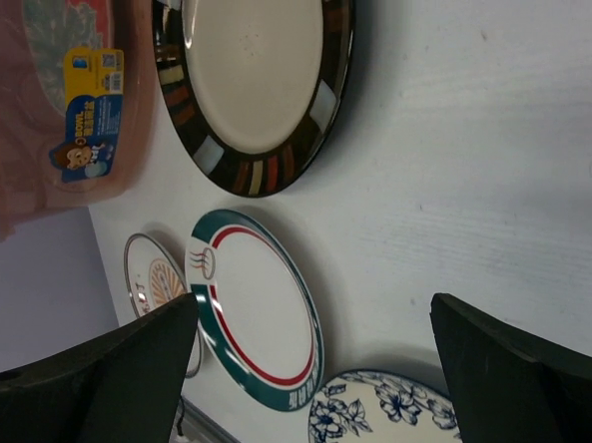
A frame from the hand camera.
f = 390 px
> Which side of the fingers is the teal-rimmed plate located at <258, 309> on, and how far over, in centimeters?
left by 5.5 cm
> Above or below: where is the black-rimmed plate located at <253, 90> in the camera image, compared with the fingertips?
above
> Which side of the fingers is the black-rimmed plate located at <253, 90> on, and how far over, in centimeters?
left by 4.5 cm
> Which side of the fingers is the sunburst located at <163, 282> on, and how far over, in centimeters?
left by 20.2 cm
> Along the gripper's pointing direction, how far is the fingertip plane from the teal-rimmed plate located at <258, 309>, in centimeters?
12.6 cm
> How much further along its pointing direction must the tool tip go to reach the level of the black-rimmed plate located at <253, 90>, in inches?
8.0 in
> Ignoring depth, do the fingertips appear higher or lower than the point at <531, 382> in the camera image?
higher
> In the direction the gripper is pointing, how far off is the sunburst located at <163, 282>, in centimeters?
22.9 cm
